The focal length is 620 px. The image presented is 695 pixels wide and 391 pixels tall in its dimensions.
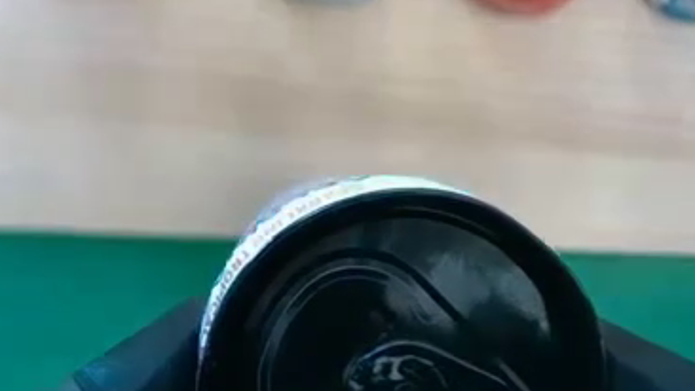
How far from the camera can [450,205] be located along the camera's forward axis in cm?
8.5

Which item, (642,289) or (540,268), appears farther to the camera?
(642,289)

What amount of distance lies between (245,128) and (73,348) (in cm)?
13.2

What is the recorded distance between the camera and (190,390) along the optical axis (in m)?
0.084

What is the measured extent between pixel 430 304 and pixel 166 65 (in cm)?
19.3

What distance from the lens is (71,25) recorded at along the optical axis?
242 mm

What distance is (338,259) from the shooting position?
3.33 inches

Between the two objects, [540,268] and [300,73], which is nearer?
[540,268]

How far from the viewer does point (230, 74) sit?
0.249 metres

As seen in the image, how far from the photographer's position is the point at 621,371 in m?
0.080

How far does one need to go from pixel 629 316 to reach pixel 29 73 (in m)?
0.290

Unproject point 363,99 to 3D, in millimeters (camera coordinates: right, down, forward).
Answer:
(6, -39, 256)

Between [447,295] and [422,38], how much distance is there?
0.194 metres

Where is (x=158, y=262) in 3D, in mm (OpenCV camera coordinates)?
(-89, 32, 283)

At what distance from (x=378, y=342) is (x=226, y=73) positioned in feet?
0.612

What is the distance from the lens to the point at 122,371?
0.240ft

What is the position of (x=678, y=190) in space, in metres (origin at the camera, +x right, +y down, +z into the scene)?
(0.144, -0.002, 0.272)

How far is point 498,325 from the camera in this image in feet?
0.279

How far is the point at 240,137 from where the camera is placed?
247mm

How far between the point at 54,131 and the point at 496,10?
0.618 feet

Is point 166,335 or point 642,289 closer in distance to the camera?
point 166,335
